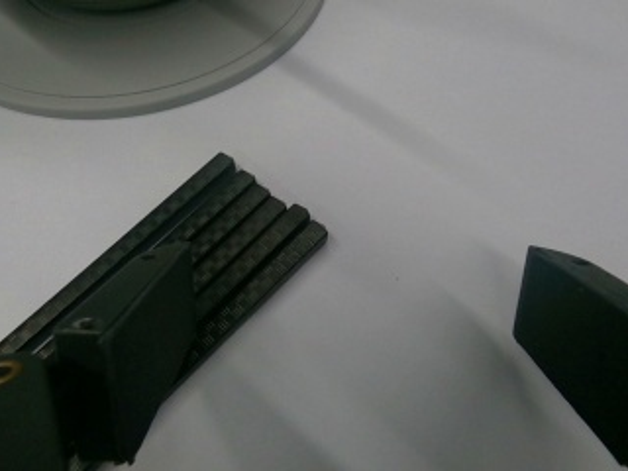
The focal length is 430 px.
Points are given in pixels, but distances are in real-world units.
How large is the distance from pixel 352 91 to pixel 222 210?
0.064 m

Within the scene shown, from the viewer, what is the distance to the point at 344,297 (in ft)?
0.374

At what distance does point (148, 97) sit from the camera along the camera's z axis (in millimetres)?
140

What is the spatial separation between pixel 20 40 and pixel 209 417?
0.146 m

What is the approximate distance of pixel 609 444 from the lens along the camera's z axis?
0.069 m

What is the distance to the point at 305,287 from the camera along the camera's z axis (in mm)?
115

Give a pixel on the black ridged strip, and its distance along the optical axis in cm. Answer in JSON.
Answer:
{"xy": [222, 244], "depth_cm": 11.5}

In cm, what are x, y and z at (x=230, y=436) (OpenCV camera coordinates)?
(-1.9, 4.7, 9.8)

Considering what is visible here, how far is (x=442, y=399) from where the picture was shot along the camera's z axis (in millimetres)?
103

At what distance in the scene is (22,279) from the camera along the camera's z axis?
0.114 meters

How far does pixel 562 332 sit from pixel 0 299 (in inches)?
5.24

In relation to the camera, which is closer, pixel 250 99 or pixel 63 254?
pixel 63 254

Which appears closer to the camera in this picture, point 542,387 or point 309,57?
point 542,387

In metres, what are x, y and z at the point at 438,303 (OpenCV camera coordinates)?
(0.033, 0.018, 0.114)

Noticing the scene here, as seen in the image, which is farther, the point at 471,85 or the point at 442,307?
the point at 471,85

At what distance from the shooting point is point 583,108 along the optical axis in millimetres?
147

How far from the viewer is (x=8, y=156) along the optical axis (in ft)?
0.435
